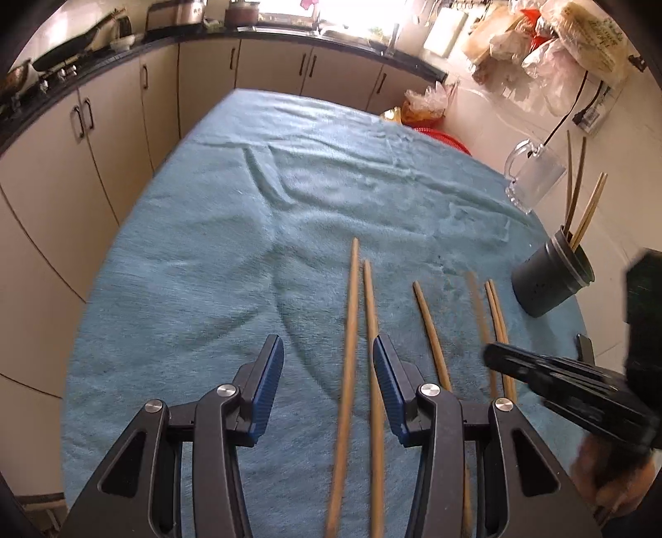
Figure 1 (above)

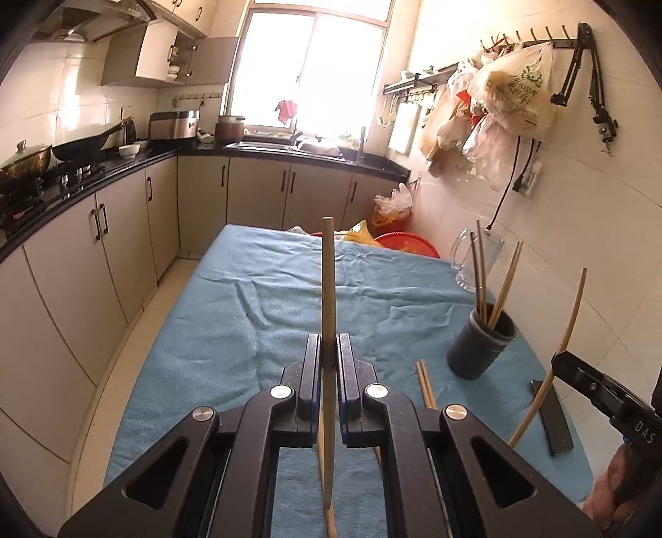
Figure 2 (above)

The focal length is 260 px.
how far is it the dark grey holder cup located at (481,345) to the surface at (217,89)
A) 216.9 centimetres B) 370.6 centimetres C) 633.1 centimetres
A
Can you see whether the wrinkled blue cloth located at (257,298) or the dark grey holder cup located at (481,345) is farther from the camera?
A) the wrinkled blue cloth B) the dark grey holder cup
A
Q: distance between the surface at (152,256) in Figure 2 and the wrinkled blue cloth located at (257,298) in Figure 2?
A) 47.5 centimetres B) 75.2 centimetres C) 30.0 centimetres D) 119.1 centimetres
D
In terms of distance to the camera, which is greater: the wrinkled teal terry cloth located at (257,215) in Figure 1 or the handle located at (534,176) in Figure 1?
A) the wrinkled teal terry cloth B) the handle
B
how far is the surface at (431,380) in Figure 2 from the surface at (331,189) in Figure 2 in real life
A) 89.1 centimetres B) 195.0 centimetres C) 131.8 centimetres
C
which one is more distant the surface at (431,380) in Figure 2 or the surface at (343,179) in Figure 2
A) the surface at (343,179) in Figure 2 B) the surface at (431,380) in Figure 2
A
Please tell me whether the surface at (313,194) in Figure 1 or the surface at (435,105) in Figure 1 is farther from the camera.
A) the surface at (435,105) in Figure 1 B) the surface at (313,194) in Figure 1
A
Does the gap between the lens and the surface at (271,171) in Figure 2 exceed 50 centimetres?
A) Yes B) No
A
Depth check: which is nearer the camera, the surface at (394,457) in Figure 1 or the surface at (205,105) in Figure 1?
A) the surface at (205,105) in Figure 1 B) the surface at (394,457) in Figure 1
B
